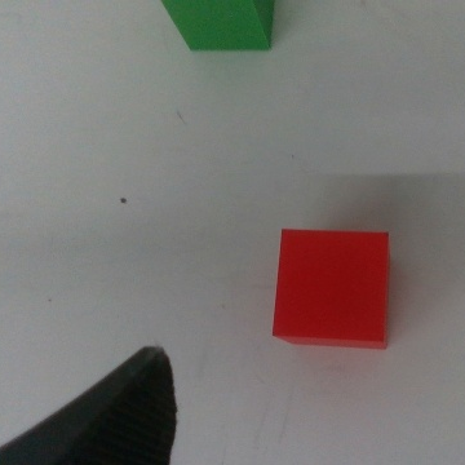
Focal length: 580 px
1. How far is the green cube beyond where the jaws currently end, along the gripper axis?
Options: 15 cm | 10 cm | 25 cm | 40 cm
25 cm
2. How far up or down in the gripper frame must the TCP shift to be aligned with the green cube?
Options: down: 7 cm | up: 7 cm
up: 7 cm
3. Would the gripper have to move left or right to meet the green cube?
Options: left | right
left
